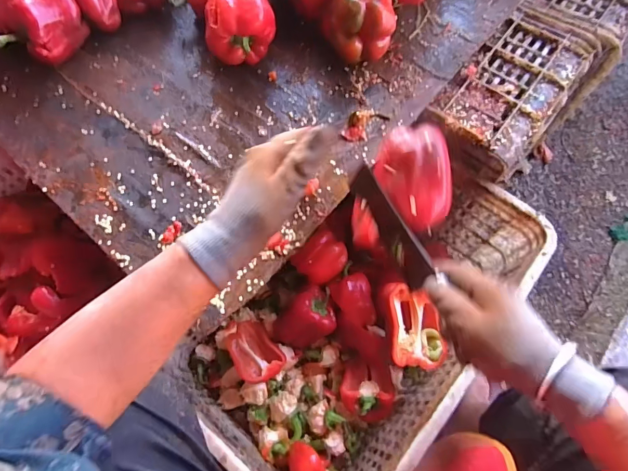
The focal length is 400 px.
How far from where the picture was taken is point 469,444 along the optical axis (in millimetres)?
526

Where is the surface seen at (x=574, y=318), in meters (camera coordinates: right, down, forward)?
(0.514, 0.161, 0.846)

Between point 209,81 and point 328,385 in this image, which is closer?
point 209,81

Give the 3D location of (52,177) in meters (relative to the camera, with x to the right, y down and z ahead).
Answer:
(-0.353, -0.079, 0.516)

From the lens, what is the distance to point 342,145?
54.6 cm

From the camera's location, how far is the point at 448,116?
0.590 meters

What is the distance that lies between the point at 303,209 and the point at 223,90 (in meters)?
0.224

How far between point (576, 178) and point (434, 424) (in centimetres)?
76.3

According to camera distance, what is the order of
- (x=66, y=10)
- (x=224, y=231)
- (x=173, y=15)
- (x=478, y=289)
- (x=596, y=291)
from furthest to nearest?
1. (x=596, y=291)
2. (x=173, y=15)
3. (x=66, y=10)
4. (x=478, y=289)
5. (x=224, y=231)

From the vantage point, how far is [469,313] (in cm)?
36.1

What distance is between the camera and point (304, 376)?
0.733 m

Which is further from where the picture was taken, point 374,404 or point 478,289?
point 374,404

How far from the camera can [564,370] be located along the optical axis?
0.327 m

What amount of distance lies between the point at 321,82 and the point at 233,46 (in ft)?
0.445

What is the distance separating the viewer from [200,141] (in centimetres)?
53.8

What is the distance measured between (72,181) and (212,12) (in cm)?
29.4

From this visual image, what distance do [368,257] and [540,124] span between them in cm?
34.2

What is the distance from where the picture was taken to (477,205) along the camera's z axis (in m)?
0.660

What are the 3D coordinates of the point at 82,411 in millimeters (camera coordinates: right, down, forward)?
(-156, 118, 270)

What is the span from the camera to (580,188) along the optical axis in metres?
0.957

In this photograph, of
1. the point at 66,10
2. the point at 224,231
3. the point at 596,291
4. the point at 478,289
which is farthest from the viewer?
the point at 596,291

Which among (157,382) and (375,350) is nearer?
(157,382)

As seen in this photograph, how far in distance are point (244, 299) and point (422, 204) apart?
0.227 m
